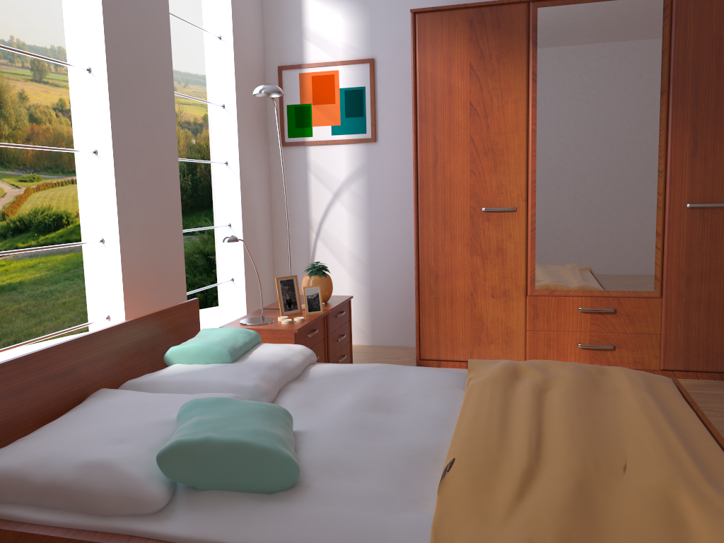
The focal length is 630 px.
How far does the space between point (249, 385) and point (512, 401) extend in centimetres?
86

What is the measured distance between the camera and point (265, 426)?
1.62m

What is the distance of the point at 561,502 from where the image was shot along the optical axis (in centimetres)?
133

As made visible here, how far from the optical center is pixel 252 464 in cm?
148

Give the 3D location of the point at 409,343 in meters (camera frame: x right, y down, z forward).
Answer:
(0.31, 0.47, 4.12)

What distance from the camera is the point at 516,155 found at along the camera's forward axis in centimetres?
336

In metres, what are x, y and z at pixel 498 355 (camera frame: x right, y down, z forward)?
(0.76, 0.47, 3.52)

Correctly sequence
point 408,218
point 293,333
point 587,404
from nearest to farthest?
1. point 587,404
2. point 293,333
3. point 408,218

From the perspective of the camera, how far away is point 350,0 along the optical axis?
3936 mm

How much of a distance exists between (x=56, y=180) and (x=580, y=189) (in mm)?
3755

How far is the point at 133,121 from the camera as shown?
9.05ft

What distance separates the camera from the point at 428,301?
358cm

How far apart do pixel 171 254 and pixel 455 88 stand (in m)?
1.73

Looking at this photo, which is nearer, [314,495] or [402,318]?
[314,495]

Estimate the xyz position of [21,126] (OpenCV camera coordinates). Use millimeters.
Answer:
(-2443, -1037, 4499)

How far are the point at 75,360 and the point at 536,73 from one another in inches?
102

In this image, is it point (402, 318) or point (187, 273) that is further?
point (187, 273)

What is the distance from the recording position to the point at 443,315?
11.7 ft

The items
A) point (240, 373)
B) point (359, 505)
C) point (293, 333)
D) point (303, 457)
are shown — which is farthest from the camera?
point (293, 333)

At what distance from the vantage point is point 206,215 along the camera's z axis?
586 centimetres

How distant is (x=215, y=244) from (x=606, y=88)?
2.38 metres

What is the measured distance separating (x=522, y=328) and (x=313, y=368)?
1462mm

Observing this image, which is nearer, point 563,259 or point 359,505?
point 359,505
